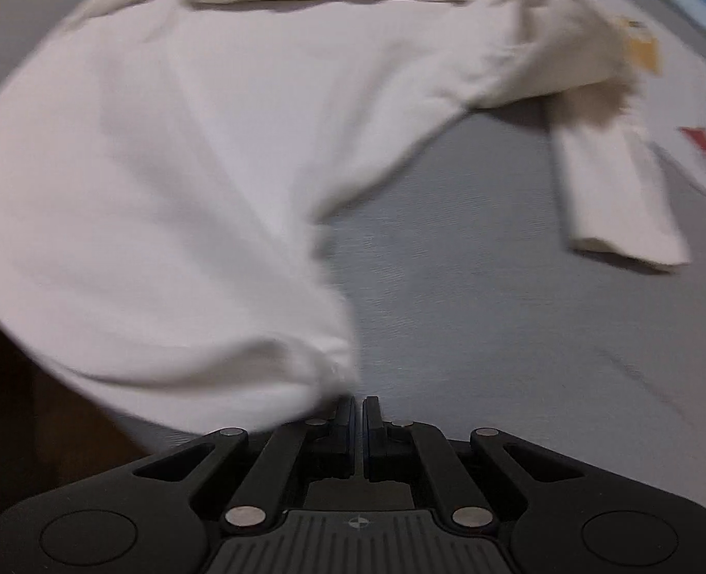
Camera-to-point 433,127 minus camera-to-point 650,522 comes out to 190mm.
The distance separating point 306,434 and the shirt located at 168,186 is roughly 185mm.
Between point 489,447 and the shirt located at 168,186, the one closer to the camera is point 489,447.
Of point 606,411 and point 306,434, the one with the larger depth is point 606,411.
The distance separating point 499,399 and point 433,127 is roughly 171mm.
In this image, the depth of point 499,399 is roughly 188mm.
